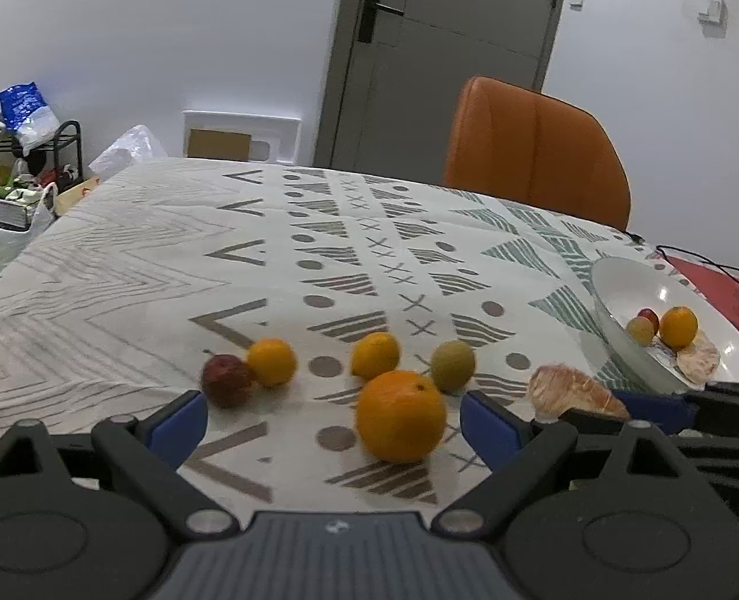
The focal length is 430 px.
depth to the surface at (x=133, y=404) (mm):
171
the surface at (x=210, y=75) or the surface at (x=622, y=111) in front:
surface at (x=622, y=111)
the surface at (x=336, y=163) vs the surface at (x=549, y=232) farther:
surface at (x=336, y=163)
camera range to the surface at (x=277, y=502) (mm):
155
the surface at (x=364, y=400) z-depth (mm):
177
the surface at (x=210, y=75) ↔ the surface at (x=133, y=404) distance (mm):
1577
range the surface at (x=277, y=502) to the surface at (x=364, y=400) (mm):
55
